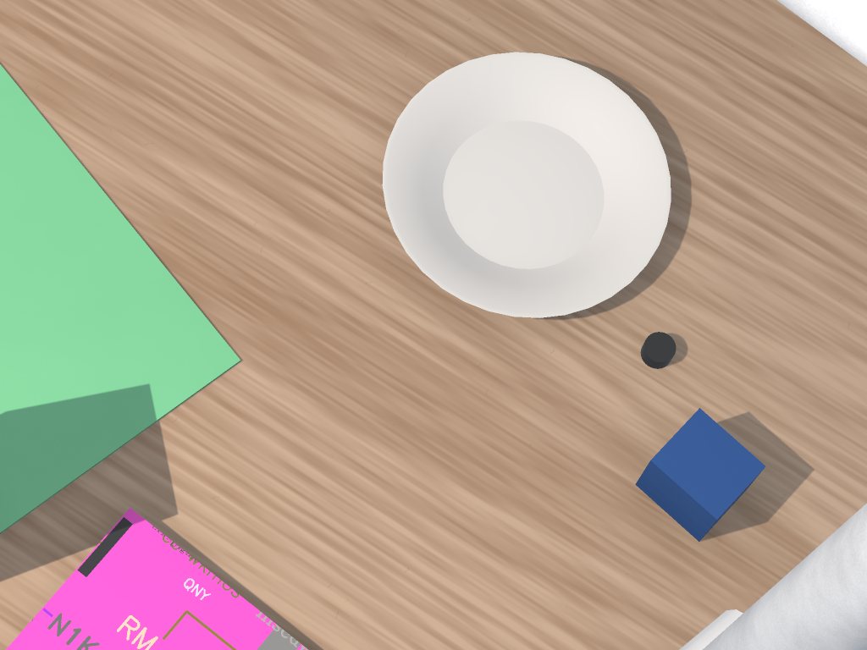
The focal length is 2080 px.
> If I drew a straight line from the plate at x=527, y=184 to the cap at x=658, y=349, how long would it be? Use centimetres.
13.0
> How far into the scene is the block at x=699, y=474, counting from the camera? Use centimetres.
115.3
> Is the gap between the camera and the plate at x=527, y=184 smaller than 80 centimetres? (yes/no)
No.
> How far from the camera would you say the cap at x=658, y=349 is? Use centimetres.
121.6
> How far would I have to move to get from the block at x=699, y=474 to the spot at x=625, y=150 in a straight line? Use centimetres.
21.9
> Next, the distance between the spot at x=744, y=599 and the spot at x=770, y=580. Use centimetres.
1.9
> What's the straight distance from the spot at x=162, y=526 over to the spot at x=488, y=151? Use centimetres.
30.2
